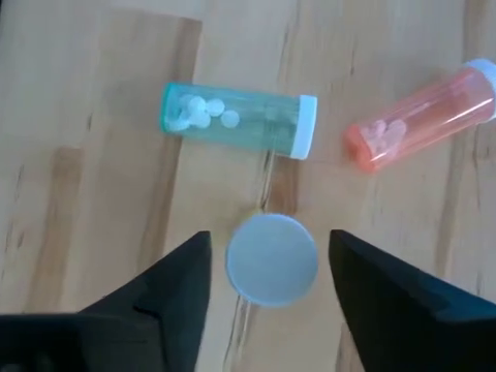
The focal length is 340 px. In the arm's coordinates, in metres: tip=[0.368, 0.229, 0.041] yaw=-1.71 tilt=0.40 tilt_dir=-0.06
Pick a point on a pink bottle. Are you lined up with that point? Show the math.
Pink bottle: at (424, 112)
Where the gripper would land: (277, 244)
Offset right in the image ≈ 0.070 m
Offset up in the image ≈ 0.055 m
Image right, in the arm's axes = (cos(yaw), sin(yaw)) = (cos(-1.71), sin(-1.71)) = (-0.139, -0.990)
Image up, in the arm's axes = (-sin(yaw), cos(yaw)) = (0.990, -0.139)
Move = offset right × image right + offset up × image up = 0.070 × (-0.139, -0.990) + 0.055 × (0.990, -0.139) = (0.045, -0.077) m
Goal = tip + move = (0.368, 0.229) + (0.045, -0.077) = (0.413, 0.152) m
Distance to move = √(0.045² + (-0.077)²) = 0.089 m
Lined up (within 0.02 m)? 0.089 ≥ 0.02, so no
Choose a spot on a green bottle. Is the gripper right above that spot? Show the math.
Green bottle: at (238, 117)
Where the gripper would land: (277, 244)
Offset right in the image ≈ -0.015 m
Offset up in the image ≈ 0.051 m
Image right, in the arm's axes = (cos(yaw), sin(yaw)) = (cos(-1.71), sin(-1.71)) = (-0.139, -0.990)
Image up, in the arm's axes = (-sin(yaw), cos(yaw)) = (0.990, -0.139)
Move = offset right × image right + offset up × image up = -0.015 × (-0.139, -0.990) + 0.051 × (0.990, -0.139) = (0.053, 0.008) m
Goal = tip + move = (0.368, 0.229) + (0.053, 0.008) = (0.421, 0.237) m
Distance to move = √(0.053² + 0.008²) = 0.054 m
Lined up (within 0.02 m)? 0.054 ≥ 0.02, so no
